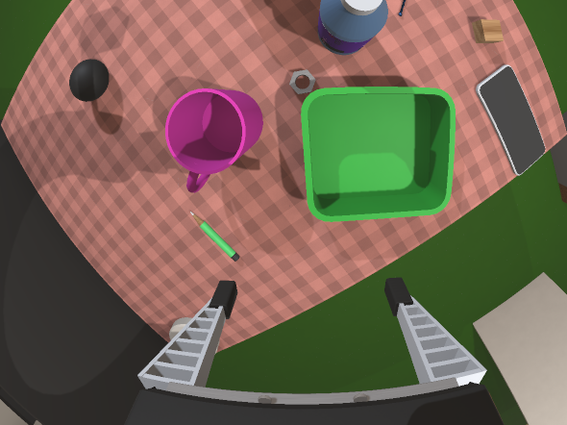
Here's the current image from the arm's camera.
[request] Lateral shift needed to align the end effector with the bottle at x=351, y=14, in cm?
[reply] 3.1 cm right.
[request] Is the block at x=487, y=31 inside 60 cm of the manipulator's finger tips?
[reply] Yes.
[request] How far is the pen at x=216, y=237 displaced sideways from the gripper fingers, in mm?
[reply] 123 mm left.
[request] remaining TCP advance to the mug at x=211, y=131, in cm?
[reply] Roughly 19.8 cm.
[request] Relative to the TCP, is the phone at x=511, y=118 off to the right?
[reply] Yes.
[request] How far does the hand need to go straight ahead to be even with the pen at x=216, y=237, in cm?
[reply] Roughly 19.3 cm.
